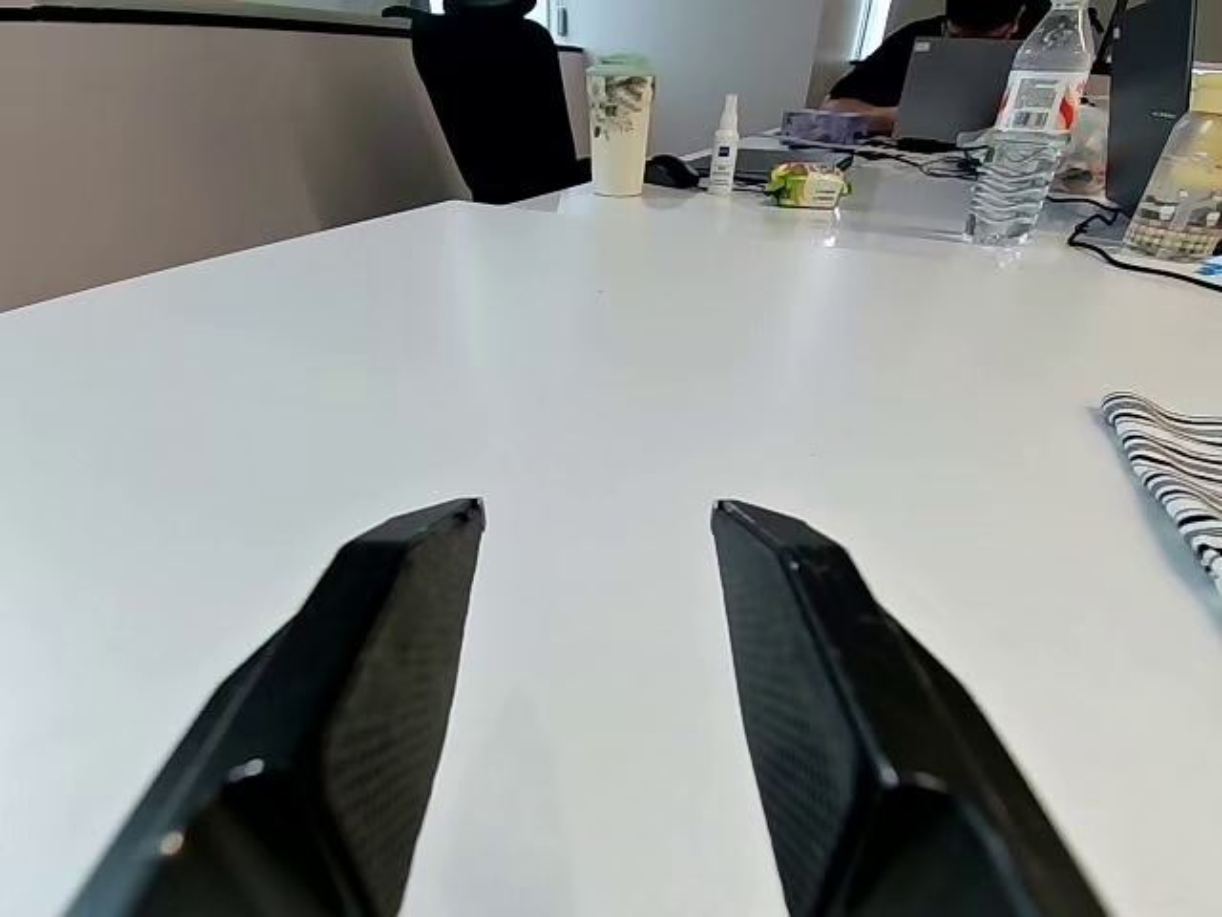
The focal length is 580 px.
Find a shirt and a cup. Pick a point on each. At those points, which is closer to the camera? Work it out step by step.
Shirt: pixel (1173, 449), depth ~ 25.3 cm
Cup: pixel (621, 125), depth ~ 72.1 cm
Compare the depths: 25.3 < 72.1
Closer to the camera: shirt
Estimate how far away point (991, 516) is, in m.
0.22
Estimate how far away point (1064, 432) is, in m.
0.27
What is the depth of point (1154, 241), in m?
0.56
